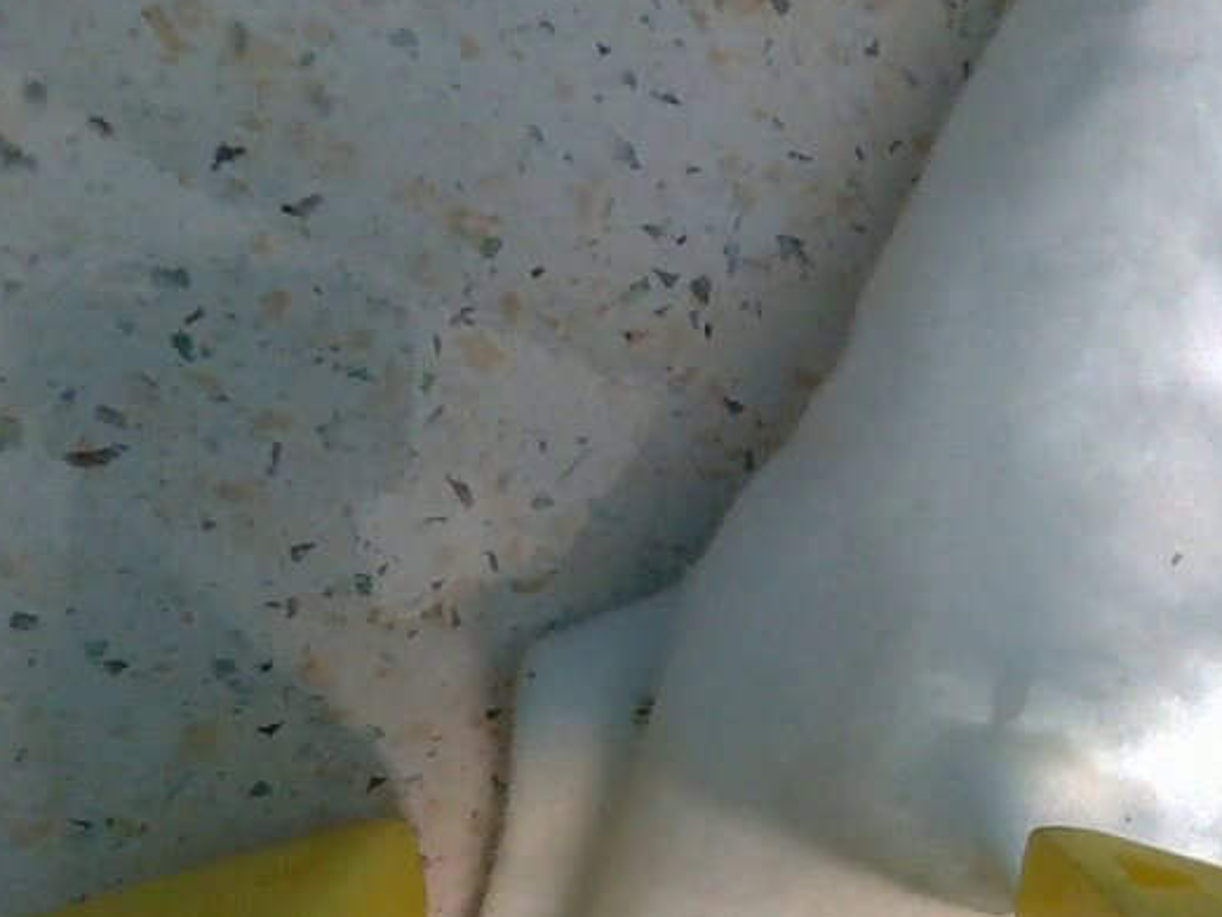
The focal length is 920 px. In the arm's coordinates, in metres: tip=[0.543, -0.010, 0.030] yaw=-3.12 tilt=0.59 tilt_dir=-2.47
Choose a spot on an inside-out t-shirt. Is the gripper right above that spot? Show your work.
Inside-out t-shirt: at (1082, 513)
Where the gripper would land: (658, 815)
Offset right in the picture: about 0.064 m
Offset up in the picture: about 0.032 m
Picture right, in the arm's axes = (cos(yaw), sin(yaw)) = (cos(-3.12), sin(-3.12)) = (-1.000, -0.022)
Picture up, in the arm's axes = (-sin(yaw), cos(yaw)) = (0.022, -1.000)
Move = offset right * picture right + offset up * picture up = 0.064 * (-1.000, -0.022) + 0.032 * (0.022, -1.000) = (-0.063, -0.033) m
Goal = tip + move = (0.543, -0.010) + (-0.063, -0.033) = (0.480, -0.043) m
Distance to move = sqrt((-0.063)^2 + (-0.033)^2) = 0.071 m
Lined up (within 0.02 m)? 0.071 >= 0.02, so no
